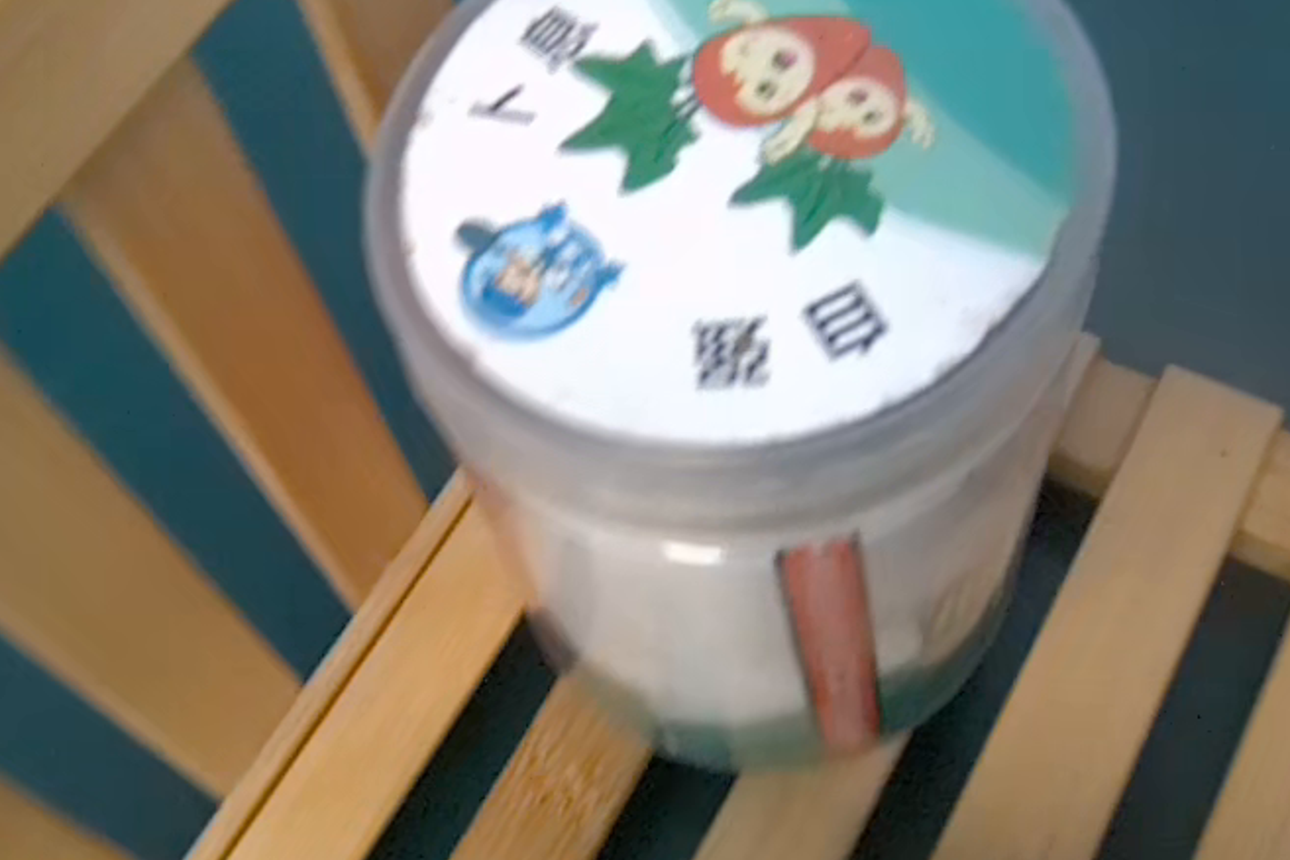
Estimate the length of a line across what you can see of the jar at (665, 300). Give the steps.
True size ≈ 7.7 cm
Edges: (368, 241), (1069, 381)
Size in the image = √((1069 - 368)² + (381 - 241)²) = 715 px
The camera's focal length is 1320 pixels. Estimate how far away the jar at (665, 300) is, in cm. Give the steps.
Distance from the camera = focal length × true size / size in the image = 1320 × 7.7 / 715 = 14.2 cm
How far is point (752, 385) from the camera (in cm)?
13.3
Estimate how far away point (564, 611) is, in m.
0.170
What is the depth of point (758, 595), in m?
0.149
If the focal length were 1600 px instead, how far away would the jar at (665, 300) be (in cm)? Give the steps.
Distance from the camera = focal length × true size / size in the image = 1600 × 7.7 / 715 = 17.2 cm
